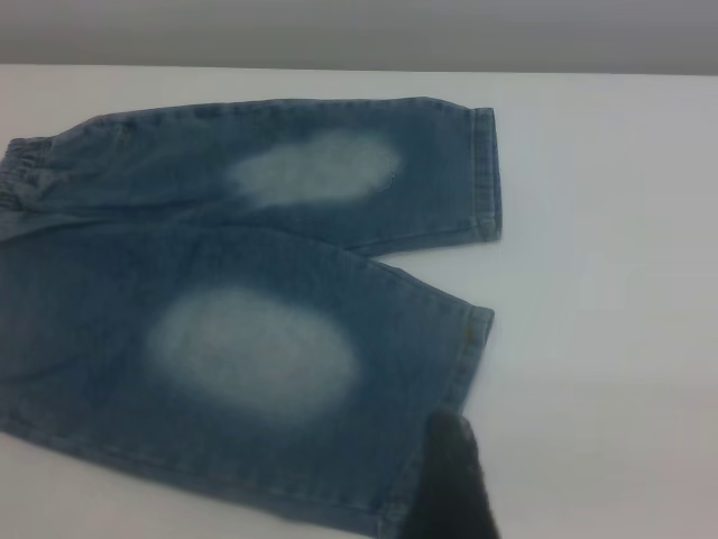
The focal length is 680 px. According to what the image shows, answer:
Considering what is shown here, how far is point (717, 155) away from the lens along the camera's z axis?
1.968 feet

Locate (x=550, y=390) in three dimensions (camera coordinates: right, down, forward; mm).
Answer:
(136, 79, 472)

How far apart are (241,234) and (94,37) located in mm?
443

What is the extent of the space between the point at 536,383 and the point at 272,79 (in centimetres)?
46.8

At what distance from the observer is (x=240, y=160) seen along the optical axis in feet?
2.162

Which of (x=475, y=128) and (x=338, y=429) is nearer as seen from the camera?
(x=338, y=429)

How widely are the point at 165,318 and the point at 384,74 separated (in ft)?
1.225

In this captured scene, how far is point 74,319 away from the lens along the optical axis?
21.64 inches

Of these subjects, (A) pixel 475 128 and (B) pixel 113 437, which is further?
(A) pixel 475 128

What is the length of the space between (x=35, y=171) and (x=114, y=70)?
0.205 meters

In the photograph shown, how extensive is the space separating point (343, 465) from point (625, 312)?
23.5 centimetres

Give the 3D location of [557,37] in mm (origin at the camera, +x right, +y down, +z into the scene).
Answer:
(217, -254, 734)

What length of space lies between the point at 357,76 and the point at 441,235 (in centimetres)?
26.5

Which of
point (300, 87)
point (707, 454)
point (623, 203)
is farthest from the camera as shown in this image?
point (300, 87)

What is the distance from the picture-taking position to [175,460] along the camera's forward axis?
463mm

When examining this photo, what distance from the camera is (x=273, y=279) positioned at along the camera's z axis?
1.791 ft

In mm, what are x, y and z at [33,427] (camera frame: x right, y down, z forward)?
(-230, 109, 495)

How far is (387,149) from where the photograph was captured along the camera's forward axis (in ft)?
2.123

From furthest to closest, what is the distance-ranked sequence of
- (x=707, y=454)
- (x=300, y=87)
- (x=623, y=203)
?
(x=300, y=87) > (x=623, y=203) > (x=707, y=454)

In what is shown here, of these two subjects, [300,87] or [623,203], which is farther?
[300,87]

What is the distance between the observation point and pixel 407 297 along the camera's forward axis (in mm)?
529

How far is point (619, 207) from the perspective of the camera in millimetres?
574

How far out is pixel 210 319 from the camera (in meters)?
0.533
